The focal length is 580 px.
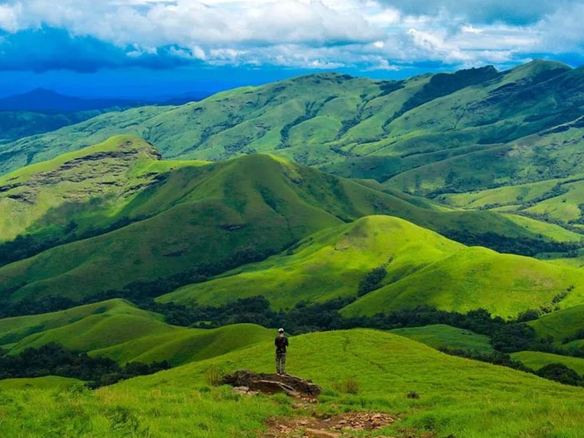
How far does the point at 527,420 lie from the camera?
26.2 meters

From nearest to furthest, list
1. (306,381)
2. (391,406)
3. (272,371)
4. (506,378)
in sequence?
1. (391,406)
2. (306,381)
3. (506,378)
4. (272,371)

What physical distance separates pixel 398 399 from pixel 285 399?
8.59m

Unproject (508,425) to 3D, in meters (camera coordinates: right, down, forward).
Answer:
(9.43, 9.03, 25.33)

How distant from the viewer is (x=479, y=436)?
23.9 m

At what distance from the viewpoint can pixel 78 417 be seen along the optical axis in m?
27.7

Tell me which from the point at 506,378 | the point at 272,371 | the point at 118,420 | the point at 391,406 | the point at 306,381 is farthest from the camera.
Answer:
the point at 272,371

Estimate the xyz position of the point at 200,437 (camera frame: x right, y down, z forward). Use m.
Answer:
(-4.12, 9.82, 26.10)

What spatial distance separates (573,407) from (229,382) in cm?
2785

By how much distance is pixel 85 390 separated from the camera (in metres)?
36.3

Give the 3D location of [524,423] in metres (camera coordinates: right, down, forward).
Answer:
(10.24, 9.03, 25.62)

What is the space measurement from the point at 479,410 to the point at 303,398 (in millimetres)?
16395

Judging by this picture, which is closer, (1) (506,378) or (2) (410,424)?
(2) (410,424)

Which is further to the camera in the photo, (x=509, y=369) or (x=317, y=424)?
(x=509, y=369)

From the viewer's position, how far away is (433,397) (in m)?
43.9

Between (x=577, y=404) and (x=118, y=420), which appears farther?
(x=577, y=404)

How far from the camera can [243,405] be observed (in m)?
35.6

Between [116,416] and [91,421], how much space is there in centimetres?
121

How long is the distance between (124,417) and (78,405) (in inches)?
131

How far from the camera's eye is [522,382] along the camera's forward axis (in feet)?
199

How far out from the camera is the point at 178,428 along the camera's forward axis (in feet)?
88.2

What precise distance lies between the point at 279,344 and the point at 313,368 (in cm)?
2813

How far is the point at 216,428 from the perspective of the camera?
28.3 meters
